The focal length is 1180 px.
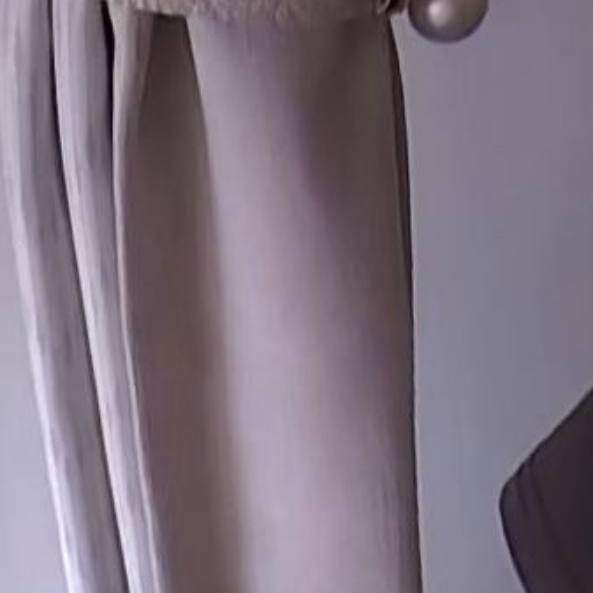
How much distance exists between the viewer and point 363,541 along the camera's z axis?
611 millimetres

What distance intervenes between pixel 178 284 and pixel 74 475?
13.4 cm

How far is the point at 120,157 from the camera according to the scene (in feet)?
1.556

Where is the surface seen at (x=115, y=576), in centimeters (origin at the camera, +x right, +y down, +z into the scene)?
(-9.9, 15.3, 63.2)

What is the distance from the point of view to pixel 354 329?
562 millimetres

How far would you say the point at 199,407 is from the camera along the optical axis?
551mm

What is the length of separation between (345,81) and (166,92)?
0.075m

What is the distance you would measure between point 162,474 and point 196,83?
20.0cm

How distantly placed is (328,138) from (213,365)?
0.116m

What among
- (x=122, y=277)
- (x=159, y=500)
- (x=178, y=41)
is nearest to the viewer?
(x=178, y=41)

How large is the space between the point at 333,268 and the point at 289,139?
7.4cm

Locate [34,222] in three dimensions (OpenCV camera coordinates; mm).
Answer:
(-109, -31, 490)

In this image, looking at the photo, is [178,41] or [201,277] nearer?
[178,41]

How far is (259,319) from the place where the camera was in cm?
53.8

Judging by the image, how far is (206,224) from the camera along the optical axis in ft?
1.644

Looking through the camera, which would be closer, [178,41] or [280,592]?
[178,41]

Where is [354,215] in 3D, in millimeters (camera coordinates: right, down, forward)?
(25, -35, 533)

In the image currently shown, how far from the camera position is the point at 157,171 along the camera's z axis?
482 millimetres

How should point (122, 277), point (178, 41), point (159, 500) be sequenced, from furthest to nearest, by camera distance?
1. point (159, 500)
2. point (122, 277)
3. point (178, 41)

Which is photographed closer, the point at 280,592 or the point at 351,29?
the point at 351,29

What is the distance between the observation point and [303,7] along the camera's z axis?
453mm

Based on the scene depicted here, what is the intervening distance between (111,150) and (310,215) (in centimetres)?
9.4

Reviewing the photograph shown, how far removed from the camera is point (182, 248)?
50.5 centimetres
